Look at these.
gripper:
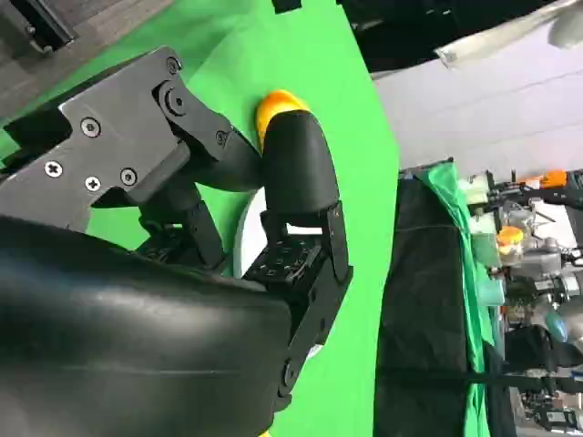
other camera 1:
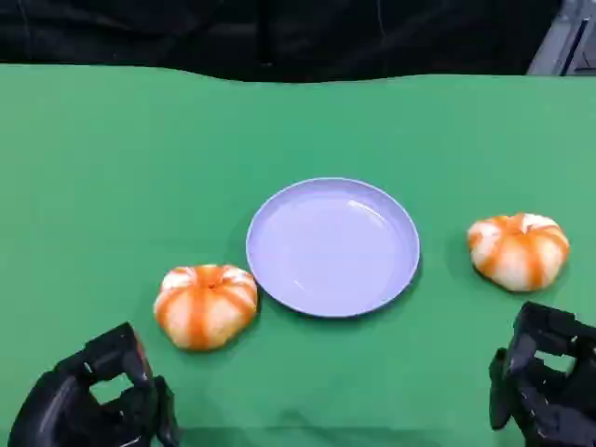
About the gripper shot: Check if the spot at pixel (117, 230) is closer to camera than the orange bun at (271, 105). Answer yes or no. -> Yes.
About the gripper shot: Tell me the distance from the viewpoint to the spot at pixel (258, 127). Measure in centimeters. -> Approximately 40.3 centimeters.
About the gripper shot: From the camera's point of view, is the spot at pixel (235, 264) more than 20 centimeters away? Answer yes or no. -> Yes.
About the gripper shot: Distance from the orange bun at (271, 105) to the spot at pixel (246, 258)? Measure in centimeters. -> Approximately 18.1 centimeters.
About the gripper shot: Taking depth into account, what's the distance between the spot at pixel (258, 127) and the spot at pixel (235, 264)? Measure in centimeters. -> Approximately 16.4 centimeters.
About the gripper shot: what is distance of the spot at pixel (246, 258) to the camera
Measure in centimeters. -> Approximately 32.7 centimeters.
